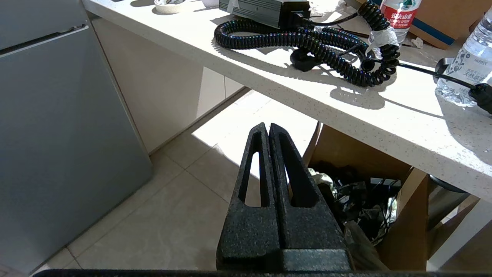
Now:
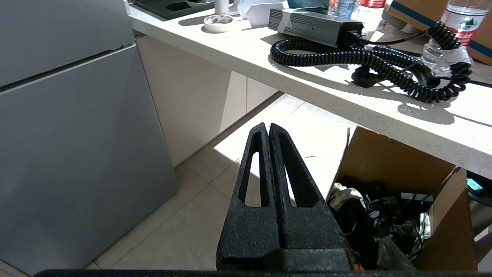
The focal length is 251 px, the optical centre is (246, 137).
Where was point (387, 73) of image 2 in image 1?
[322, 56]
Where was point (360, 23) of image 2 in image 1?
[306, 2]
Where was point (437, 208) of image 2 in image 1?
[403, 193]
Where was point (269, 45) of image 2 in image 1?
[215, 27]
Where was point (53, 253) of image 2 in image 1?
[19, 239]
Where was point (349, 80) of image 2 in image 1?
[289, 63]
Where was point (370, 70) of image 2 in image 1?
[308, 52]
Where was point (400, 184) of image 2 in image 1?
[371, 169]
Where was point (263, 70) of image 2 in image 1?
[204, 54]
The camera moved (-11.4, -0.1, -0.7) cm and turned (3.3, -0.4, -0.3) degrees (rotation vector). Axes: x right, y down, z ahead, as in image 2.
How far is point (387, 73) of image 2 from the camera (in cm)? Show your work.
Same point in image 1: (322, 56)
Lens distortion: small
Without the rotation = (322, 56) rotated by (-3.3, 0.4, 0.3) degrees = (323, 72)
Parallax in x = 323 - 387 = -64 px
Pixels from centre = 323 - 246 = 77 px
Depth = (focal length * move right - pixels from centre * move ahead) / parallax = (251 * (-11.4) - 77 * (-0.7)) / (-64) = (-2861.4 - (-53.9)) / (-64) = -2807.5 / (-64) = 43.9 cm
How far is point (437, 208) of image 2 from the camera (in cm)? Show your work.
Same point in image 1: (403, 193)
Lens distortion: small
Without the rotation = (403, 193) rotated by (-3.3, 0.4, 0.3) degrees = (407, 210)
Parallax in x = 407 - 437 = -30 px
Pixels from centre = 407 - 246 = 161 px
Depth = (focal length * move right - pixels from centre * move ahead) / parallax = (251 * (-11.4) - 161 * (-0.7)) / (-30) = (-2861.4 - (-112.7)) / (-30) = -2748.7 / (-30) = 91.6 cm
